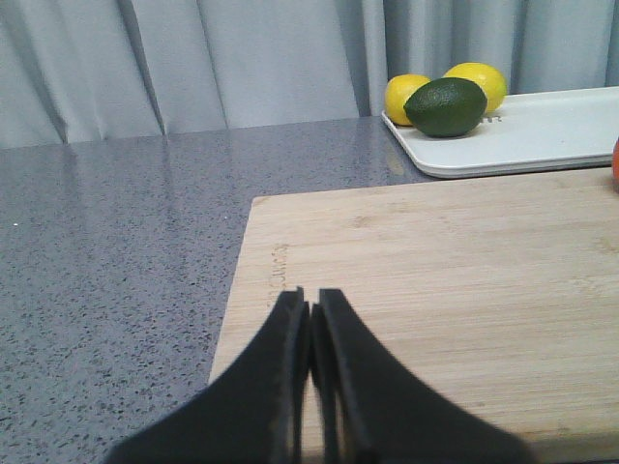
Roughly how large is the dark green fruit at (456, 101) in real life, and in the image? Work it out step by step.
Physical span ~ 7.6 cm
Edges: (416, 126), (479, 88)
Span in pixels = sqrt((479 - 416)**2 + (126 - 88)**2) = 74 px
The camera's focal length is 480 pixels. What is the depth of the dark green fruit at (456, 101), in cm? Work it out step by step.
Distance from the camera = focal length * physical span / span in pixels = 480 * 7.6 / 74 = 49.3 cm
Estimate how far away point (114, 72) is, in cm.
62.2
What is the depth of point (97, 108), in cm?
63.9
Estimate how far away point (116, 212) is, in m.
0.42
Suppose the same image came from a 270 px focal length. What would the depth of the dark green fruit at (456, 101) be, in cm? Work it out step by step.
Distance from the camera = focal length * physical span / span in pixels = 270 * 7.6 / 74 = 27.7 cm
